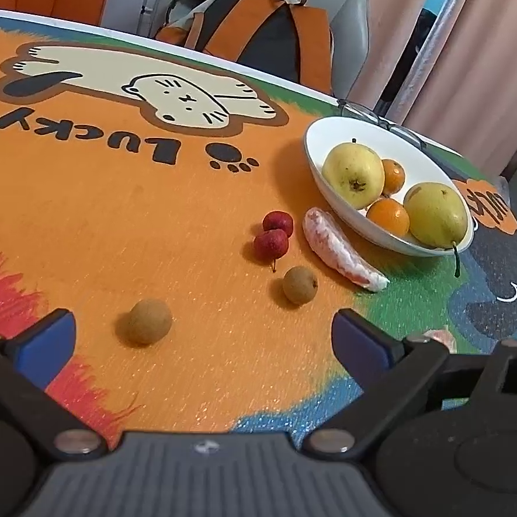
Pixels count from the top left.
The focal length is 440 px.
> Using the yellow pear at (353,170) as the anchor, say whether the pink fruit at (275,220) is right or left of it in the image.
left
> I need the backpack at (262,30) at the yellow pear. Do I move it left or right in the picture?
right
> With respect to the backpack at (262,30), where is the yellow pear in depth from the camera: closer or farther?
closer
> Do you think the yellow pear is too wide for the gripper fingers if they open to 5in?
no
